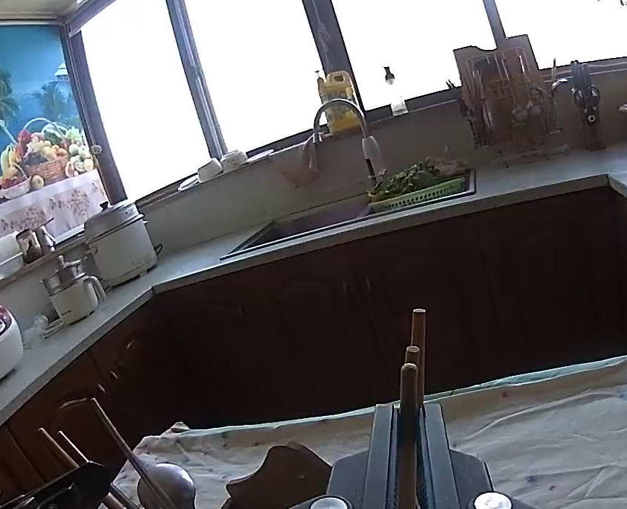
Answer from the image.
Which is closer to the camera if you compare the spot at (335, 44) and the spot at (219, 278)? spot at (219, 278)
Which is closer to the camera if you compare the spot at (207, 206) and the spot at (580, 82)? spot at (580, 82)
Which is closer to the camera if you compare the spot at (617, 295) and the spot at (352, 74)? spot at (617, 295)
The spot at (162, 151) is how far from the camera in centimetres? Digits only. 220
